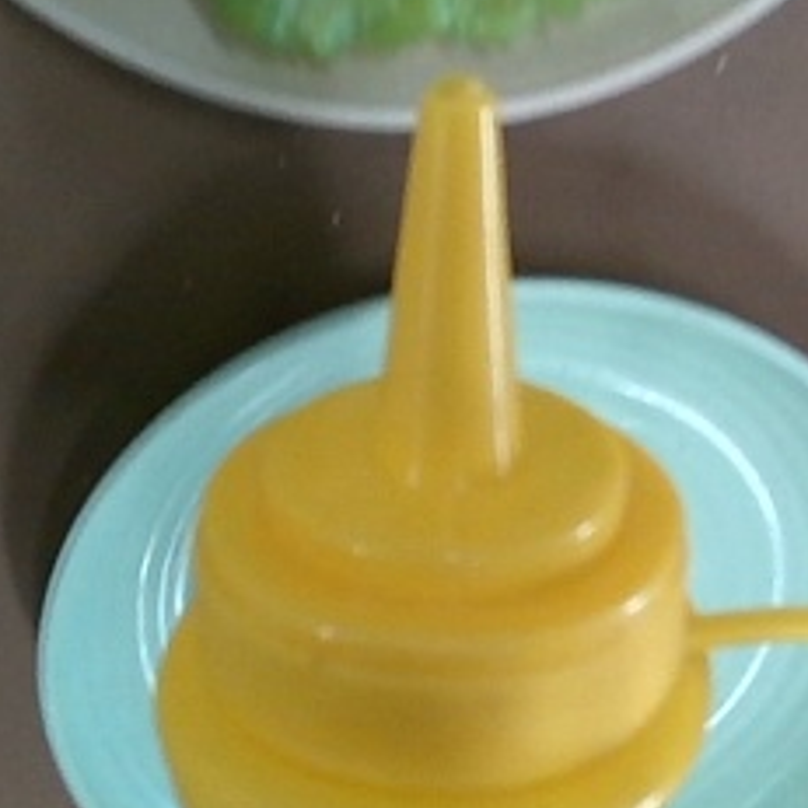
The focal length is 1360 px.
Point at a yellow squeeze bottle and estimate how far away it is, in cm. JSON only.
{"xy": [431, 704], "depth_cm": 9.6}
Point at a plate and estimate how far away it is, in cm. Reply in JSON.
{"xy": [802, 505], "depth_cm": 30.8}
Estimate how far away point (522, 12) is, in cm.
23.0
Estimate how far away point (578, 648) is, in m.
0.099
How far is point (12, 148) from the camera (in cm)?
25.4
